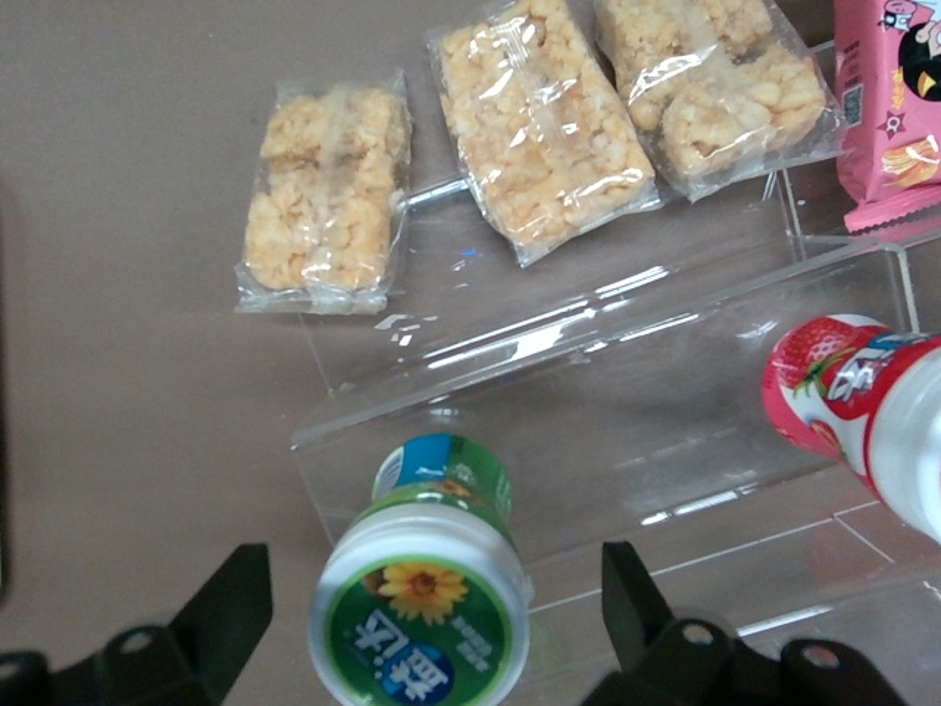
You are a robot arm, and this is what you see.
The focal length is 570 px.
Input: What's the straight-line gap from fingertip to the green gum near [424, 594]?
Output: It measures 0.02 m.
